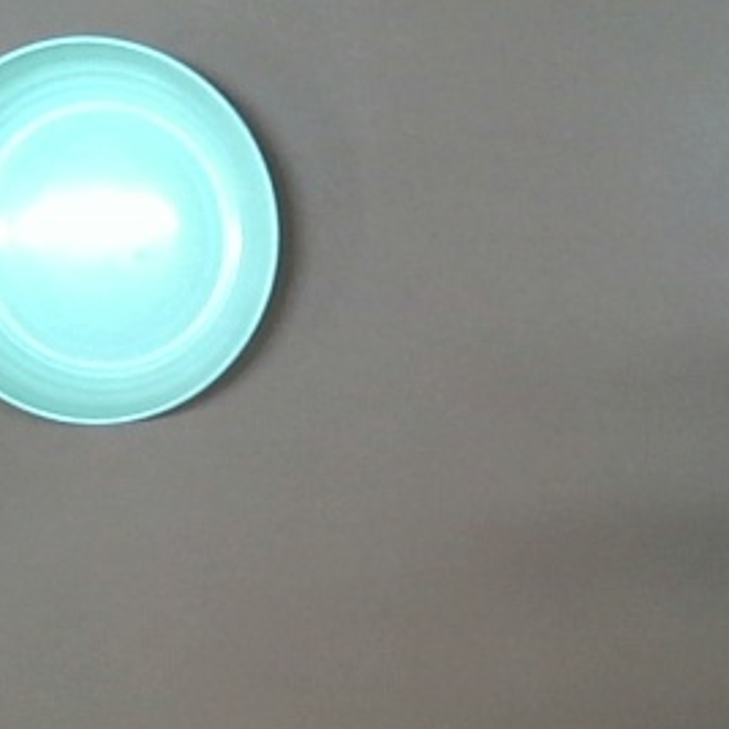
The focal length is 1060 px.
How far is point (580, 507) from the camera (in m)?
0.587
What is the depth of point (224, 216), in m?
0.559
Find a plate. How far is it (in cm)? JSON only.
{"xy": [88, 194], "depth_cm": 56.3}
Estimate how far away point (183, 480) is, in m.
0.596
